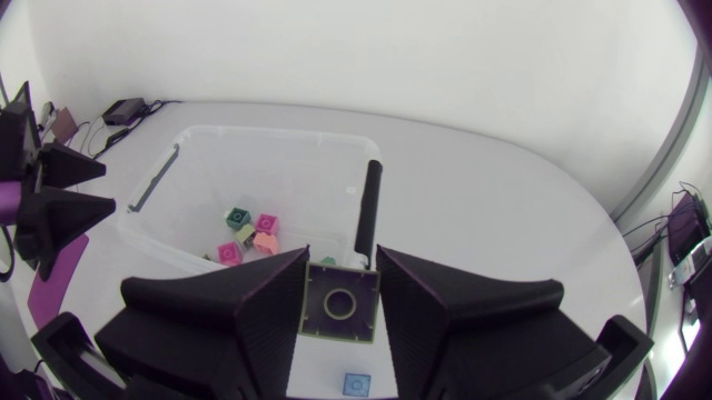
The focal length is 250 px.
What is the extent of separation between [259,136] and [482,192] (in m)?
0.430

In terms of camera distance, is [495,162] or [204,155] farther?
[495,162]

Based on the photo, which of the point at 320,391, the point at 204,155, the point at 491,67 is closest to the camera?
the point at 320,391

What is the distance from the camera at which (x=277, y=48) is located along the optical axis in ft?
1.818

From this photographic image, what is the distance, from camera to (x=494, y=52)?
43.9 centimetres

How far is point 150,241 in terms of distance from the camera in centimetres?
18.9

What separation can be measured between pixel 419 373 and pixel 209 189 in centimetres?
41.7

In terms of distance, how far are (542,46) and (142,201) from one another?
79.2cm

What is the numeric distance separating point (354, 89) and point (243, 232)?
439 mm

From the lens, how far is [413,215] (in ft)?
1.423

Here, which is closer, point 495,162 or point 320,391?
point 320,391

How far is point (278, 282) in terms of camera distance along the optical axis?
0.224 feet

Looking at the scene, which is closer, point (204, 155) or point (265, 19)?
point (204, 155)

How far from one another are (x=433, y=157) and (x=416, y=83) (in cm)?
18.5

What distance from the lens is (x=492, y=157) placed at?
0.543 metres

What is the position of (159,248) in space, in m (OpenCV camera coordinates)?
(-0.177, 0.058, 0.188)

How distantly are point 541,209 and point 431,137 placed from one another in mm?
319

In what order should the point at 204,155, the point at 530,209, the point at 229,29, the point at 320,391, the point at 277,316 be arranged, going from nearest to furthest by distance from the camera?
the point at 277,316 → the point at 320,391 → the point at 204,155 → the point at 530,209 → the point at 229,29

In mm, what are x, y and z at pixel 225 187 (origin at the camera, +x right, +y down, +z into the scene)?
(-199, 0, 385)

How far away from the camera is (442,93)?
559mm

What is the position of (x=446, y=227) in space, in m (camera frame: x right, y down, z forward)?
(0.176, 0.070, 0.416)

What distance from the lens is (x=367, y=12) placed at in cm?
45.0

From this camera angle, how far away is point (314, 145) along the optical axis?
0.994 ft
